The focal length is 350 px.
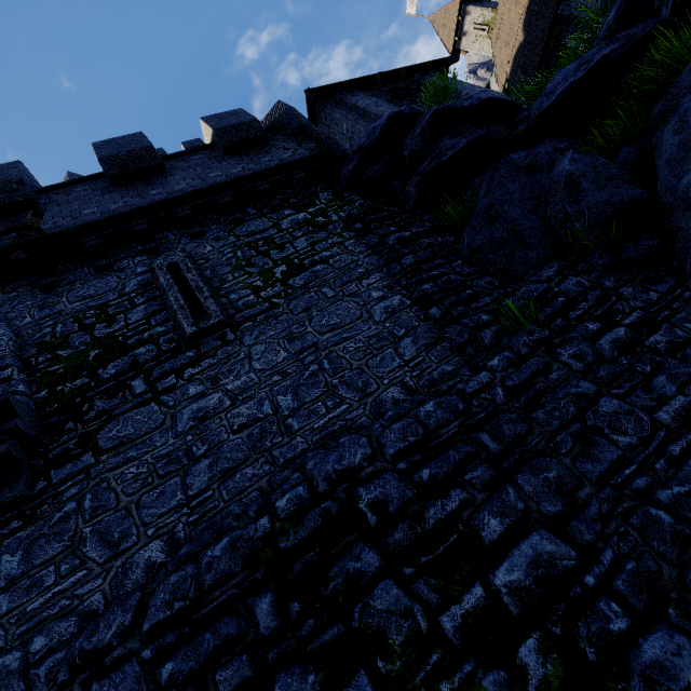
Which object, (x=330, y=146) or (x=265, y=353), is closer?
(x=265, y=353)

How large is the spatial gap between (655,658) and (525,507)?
1256 mm

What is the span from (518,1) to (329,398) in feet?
98.5

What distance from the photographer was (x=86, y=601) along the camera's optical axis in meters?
3.62

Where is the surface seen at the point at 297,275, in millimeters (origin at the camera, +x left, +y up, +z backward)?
(955, 1384, -6867)

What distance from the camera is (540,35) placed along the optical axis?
1627 centimetres

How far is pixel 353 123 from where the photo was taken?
11.9 m

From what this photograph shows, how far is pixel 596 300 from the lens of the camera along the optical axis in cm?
538

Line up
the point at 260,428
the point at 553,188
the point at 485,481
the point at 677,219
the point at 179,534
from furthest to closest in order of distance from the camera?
the point at 553,188 > the point at 677,219 > the point at 260,428 > the point at 179,534 > the point at 485,481

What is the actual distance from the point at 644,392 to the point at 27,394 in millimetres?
8611

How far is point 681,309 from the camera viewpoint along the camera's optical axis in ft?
16.7

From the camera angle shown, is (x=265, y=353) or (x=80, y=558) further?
(x=265, y=353)

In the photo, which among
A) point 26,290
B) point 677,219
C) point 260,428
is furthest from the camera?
point 26,290

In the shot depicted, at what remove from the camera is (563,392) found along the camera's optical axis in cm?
448

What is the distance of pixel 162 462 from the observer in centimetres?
454

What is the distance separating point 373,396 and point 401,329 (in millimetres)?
1407

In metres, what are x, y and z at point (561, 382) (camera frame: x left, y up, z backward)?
(-2.88, -0.50, -4.60)

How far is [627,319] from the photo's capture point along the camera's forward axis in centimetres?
507

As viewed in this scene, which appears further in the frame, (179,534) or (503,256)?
(503,256)

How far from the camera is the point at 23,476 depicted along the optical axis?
4.29m

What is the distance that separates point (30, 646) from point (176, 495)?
1.74 meters

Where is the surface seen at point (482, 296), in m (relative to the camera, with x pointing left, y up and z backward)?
(-2.38, 0.86, -6.03)

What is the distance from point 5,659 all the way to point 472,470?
5013 millimetres
